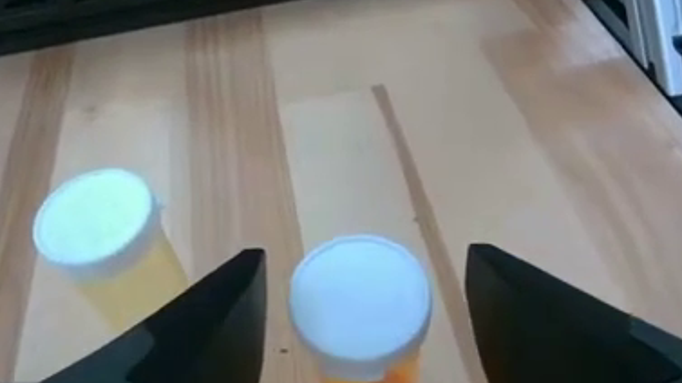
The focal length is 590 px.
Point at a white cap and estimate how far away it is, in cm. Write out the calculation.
Pixel: (362, 293)
Opposite edges: (304, 343), (420, 264)
Apparent size = √((420 - 304)² + (343 - 264)²) = 140 px
True size ≈ 2.6 cm
Distance from the camera = focal length · true size / apparent size = 590 · 2.6 / 140 = 11.0 cm
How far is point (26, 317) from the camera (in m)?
0.18
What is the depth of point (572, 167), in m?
0.20
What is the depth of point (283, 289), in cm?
18.0
